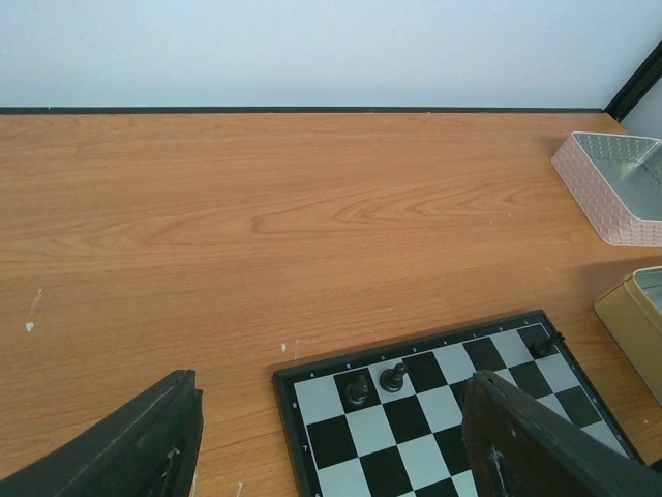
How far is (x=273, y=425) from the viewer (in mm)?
313

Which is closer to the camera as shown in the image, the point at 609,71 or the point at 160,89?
the point at 160,89

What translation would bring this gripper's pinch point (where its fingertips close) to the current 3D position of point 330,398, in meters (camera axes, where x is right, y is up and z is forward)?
(0.001, -0.082, 0.222)

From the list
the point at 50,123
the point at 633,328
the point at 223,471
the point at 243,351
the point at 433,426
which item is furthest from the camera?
the point at 50,123

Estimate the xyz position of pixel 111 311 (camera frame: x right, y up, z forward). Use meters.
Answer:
(-0.186, -0.053, 0.345)

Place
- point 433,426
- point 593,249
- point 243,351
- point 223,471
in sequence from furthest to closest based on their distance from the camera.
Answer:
point 593,249
point 243,351
point 433,426
point 223,471

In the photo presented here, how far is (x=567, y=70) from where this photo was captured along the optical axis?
69.7 cm

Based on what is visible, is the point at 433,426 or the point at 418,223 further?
the point at 418,223

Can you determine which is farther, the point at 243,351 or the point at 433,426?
the point at 243,351

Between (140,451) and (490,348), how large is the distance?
0.357 meters

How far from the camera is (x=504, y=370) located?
36.0 cm

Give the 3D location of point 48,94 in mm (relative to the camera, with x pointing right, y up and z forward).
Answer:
(-351, 194, 502)

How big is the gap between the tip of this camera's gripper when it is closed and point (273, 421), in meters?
0.245

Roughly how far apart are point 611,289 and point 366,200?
0.923 feet

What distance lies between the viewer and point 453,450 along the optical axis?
309 mm

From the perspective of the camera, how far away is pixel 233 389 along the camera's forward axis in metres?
0.324

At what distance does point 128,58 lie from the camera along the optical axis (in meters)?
0.493

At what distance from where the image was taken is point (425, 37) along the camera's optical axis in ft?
1.892

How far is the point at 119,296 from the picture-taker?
1.163ft

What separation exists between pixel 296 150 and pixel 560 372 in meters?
0.379

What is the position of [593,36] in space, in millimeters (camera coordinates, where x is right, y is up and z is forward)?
(432, 346, 651)

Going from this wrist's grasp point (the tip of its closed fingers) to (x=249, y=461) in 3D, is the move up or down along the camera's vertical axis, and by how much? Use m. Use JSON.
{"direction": "down", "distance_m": 0.120}

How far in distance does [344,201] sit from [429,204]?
0.109 metres

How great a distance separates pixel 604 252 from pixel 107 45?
0.660 metres

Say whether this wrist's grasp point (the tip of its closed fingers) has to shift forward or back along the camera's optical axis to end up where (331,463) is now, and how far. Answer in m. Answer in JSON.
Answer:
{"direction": "forward", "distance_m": 0.194}

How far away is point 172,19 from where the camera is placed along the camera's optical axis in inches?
18.52

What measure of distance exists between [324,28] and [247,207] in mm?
271
